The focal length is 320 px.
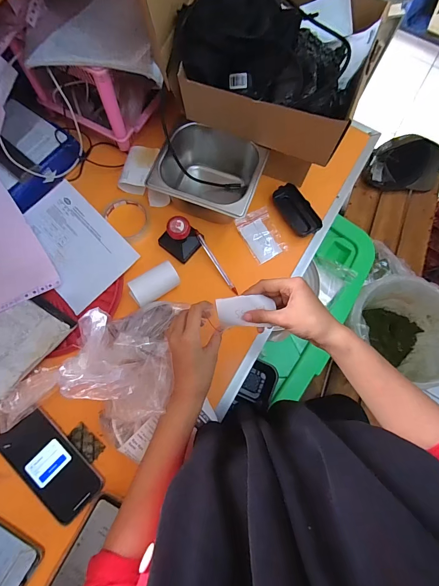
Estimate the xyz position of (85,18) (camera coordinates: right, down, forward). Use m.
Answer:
(-0.209, -0.428, 0.501)

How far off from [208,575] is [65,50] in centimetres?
63.2

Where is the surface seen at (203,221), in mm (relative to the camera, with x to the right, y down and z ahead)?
(-31, -139, 627)

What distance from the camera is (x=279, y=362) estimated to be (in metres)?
0.710

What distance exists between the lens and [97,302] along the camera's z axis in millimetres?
558

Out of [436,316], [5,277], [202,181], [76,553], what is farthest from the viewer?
[436,316]

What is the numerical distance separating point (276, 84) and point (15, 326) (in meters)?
0.563

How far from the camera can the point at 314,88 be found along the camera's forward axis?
1.580 feet

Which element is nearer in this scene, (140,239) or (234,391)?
(234,391)

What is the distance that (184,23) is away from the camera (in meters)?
0.452

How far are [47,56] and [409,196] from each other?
1.145 meters

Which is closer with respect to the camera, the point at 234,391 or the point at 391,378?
the point at 391,378

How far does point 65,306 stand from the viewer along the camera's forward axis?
54.3cm

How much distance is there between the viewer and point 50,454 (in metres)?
0.487

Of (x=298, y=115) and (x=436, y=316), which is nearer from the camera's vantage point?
(x=298, y=115)

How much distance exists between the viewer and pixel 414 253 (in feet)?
3.529

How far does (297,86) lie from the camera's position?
0.491 m

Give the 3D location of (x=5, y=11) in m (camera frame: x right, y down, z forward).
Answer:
(-0.307, -0.403, 0.461)

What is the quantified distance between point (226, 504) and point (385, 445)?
0.157 m

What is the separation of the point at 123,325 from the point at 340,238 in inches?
22.77

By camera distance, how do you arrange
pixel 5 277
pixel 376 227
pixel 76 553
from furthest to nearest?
pixel 376 227 > pixel 5 277 > pixel 76 553

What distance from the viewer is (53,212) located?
0.596 meters

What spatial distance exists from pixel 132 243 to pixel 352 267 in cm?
51.0
